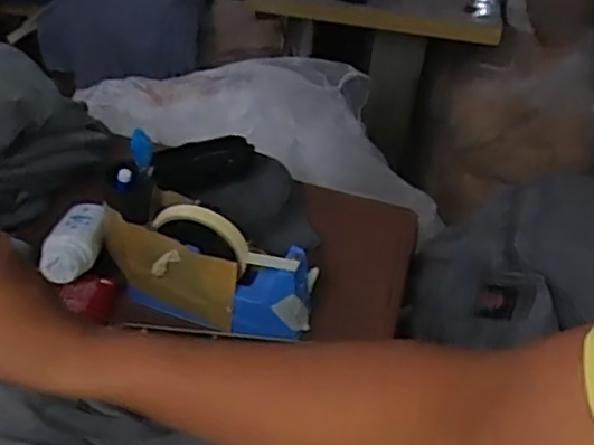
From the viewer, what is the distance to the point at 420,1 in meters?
1.312

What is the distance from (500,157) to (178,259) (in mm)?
913

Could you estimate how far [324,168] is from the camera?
34.86 inches

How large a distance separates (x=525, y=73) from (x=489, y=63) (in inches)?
2.65

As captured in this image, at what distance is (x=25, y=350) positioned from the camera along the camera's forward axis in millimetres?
351

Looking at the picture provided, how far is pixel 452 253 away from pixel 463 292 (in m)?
0.056

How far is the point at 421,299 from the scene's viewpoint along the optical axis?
0.726 meters

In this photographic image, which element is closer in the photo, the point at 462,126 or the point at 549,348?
the point at 549,348

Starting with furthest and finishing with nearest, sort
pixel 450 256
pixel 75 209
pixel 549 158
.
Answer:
pixel 549 158
pixel 450 256
pixel 75 209

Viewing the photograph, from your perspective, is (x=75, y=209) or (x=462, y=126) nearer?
(x=75, y=209)

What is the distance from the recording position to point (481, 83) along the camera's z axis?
4.185ft

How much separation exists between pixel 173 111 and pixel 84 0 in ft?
3.359

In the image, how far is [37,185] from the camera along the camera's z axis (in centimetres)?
66.5

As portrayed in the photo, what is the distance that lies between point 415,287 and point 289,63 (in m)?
0.448

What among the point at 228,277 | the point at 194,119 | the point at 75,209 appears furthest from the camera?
the point at 194,119

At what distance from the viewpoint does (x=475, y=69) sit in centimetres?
127.3

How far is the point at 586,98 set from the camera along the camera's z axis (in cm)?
125.7

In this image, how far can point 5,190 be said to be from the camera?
647 mm

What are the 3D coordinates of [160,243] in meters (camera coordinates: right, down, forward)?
(-0.113, 0.017, 0.570)

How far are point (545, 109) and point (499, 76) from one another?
0.330 feet

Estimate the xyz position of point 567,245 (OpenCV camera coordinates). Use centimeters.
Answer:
(28.6, 2.4, 72.8)

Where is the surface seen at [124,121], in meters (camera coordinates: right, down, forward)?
(-0.220, -0.129, 0.881)

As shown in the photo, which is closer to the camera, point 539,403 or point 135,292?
point 539,403
